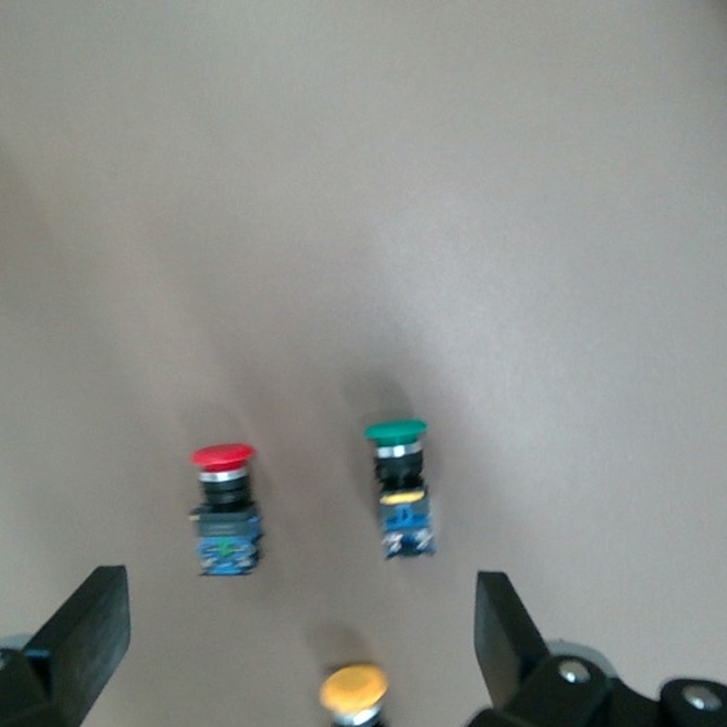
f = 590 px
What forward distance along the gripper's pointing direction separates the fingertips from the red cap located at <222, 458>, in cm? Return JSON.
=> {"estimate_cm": 19.9}
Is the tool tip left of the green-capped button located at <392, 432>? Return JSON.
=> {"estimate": true}
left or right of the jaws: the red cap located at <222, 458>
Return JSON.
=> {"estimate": "left"}
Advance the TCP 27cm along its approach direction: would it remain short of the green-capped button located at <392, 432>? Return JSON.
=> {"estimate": false}
